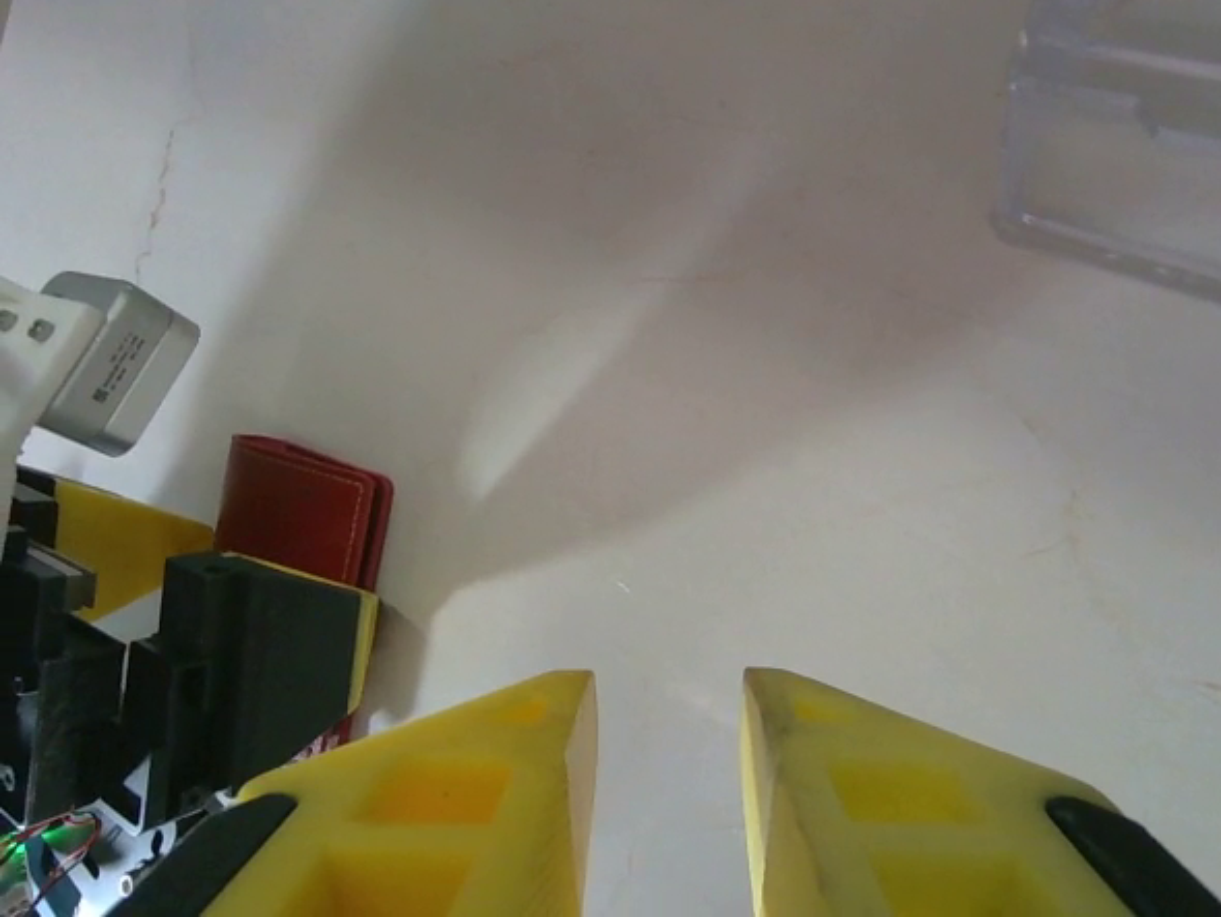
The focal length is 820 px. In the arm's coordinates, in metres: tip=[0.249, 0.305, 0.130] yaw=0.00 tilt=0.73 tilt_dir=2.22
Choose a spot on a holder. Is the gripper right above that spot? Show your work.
Holder: at (307, 510)
Spot straight below the gripper: (897, 601)
Offset right in the image ≈ -0.193 m
Offset up in the image ≈ 0.019 m
Image right, in the arm's axes = (cos(yaw), sin(yaw)) = (cos(0.00), sin(0.00)) = (1.000, 0.000)
Image up, in the arm's axes = (-sin(yaw), cos(yaw)) = (0.000, 1.000)
Move = offset right × image right + offset up × image up = -0.193 × (1.000, 0.000) + 0.019 × (0.000, 1.000) = (-0.193, 0.019) m
New position = tip + move = (0.249, 0.305) + (-0.193, 0.019) = (0.056, 0.324) m
Length of the move = √((-0.193)² + 0.019²) = 0.194 m
Lined up (within 0.02 m)? 0.194 ≥ 0.02, so no
